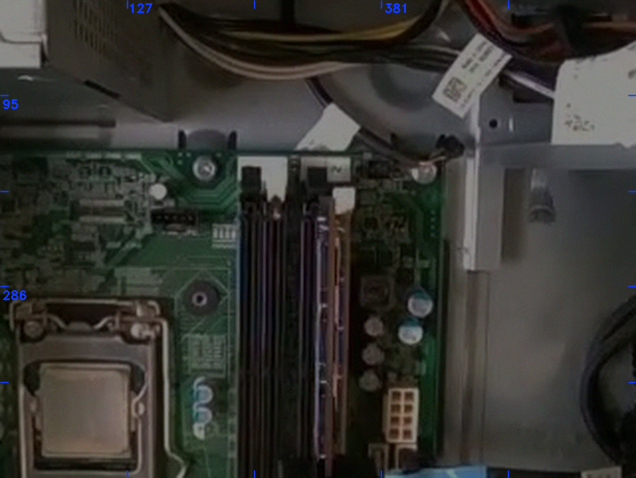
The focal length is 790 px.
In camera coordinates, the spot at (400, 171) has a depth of 262 mm.
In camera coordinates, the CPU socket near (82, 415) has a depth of 257 mm.
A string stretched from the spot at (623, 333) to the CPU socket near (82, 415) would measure 188 mm.
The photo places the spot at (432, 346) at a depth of 269 mm.
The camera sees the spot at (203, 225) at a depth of 259 mm.
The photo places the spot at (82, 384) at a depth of 256 mm.
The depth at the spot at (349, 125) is 260 mm.
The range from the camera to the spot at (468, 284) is 281 mm.
